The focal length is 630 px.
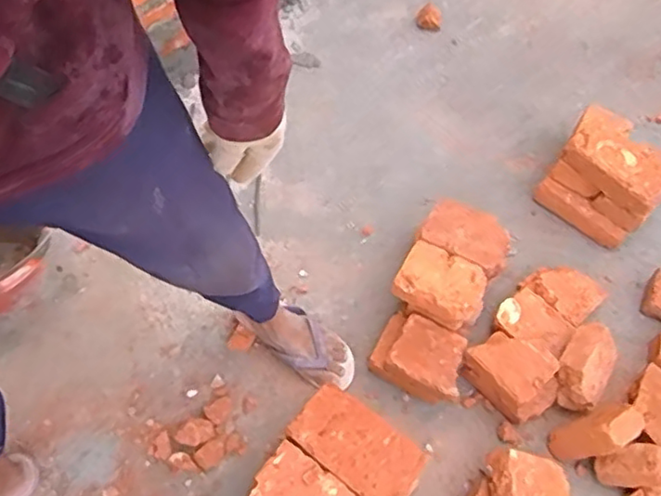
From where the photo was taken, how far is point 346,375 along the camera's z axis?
3.701 ft

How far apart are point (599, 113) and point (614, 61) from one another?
1.160 feet

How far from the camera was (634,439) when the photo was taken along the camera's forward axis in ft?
3.37

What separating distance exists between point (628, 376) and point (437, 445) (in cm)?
41.0

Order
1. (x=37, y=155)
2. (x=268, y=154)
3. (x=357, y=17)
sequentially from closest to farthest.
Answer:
(x=37, y=155)
(x=268, y=154)
(x=357, y=17)

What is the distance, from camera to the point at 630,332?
1.20 meters

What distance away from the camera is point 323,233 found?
1.30 m

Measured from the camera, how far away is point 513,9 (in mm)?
1684

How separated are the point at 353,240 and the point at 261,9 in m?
0.88

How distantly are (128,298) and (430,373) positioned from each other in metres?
0.59

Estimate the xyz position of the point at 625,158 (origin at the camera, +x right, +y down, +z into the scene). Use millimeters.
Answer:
(567, -172, 1191)

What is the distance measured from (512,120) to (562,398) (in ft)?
2.18

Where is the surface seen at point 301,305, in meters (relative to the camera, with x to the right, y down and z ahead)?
(-0.056, 0.109, 1.192)

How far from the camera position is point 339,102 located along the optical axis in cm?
148.0

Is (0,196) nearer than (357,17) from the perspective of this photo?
Yes

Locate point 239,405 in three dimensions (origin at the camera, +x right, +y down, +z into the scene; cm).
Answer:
(-15.7, 27.1, 108.1)

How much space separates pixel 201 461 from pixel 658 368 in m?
0.81

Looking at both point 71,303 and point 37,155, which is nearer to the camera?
point 37,155

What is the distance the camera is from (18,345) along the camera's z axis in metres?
1.15

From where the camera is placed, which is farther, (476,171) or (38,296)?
(476,171)

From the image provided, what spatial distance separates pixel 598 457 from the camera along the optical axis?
1025 mm

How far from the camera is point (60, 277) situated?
1.22m

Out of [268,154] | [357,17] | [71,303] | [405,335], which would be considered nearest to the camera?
[268,154]
